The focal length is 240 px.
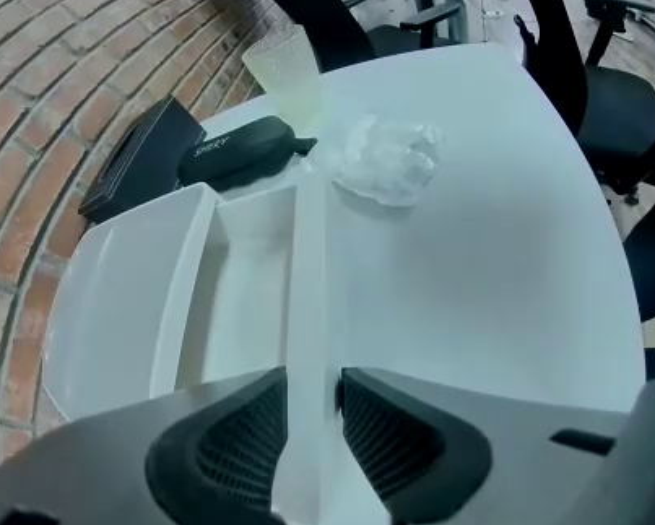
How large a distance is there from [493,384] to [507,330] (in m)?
0.033

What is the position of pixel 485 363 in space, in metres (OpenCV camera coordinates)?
(0.095, 0.061, 0.131)

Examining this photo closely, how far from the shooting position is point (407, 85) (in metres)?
0.238

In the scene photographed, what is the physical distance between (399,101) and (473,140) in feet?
0.316

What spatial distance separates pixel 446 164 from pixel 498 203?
0.175 ft

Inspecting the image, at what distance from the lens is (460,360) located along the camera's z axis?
0.137 meters

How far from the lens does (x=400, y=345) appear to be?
0.502ft

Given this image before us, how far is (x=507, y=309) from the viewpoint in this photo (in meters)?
0.137

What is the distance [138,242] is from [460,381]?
24.5 cm

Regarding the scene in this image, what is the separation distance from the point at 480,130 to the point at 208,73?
0.632 m

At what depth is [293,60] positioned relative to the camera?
208mm

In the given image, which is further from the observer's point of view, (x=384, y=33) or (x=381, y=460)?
(x=384, y=33)

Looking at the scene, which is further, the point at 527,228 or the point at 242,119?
the point at 242,119

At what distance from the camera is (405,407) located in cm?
7.5

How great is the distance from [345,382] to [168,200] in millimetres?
177

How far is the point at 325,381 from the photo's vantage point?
0.107 meters

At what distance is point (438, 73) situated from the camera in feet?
0.755

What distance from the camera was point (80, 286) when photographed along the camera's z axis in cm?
17.8

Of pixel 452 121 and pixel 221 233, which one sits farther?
pixel 452 121

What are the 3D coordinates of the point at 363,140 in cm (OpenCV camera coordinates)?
(3.5, -11.4, 21.4)

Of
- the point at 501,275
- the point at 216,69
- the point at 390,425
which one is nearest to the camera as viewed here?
the point at 390,425

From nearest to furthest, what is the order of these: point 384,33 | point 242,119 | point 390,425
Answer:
1. point 390,425
2. point 242,119
3. point 384,33

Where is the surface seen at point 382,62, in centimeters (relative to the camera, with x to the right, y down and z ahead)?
(8.0, -27.1, 27.3)
